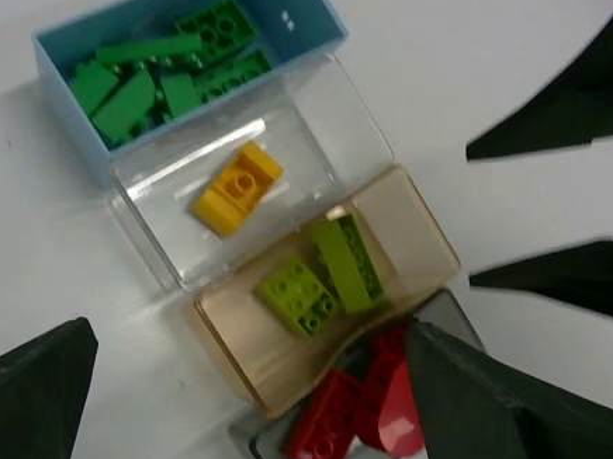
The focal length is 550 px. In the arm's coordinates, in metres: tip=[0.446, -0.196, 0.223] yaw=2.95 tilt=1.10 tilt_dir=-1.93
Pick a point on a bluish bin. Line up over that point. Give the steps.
Bluish bin: at (293, 17)
Going straight down, the gripper lands at: (156, 359)
Offset right in the image ≈ 0.074 m
Offset up in the image ≈ 0.221 m
Image right, in the arm's axes = (cos(yaw), sin(yaw)) = (cos(2.95), sin(2.95)) = (-0.982, 0.190)
Image up, in the arm's axes = (-sin(yaw), cos(yaw)) = (-0.190, -0.982)
Move = offset right × image right + offset up × image up = 0.074 × (-0.982, 0.190) + 0.221 × (-0.190, -0.982) = (-0.115, -0.203) m
Goal = tip + move = (0.446, -0.196) + (-0.115, -0.203) = (0.331, -0.399) m
Length of the move = √((-0.115)² + (-0.203)²) = 0.233 m
Already lined up (within 0.02 m)? 0.233 ≥ 0.02, so no
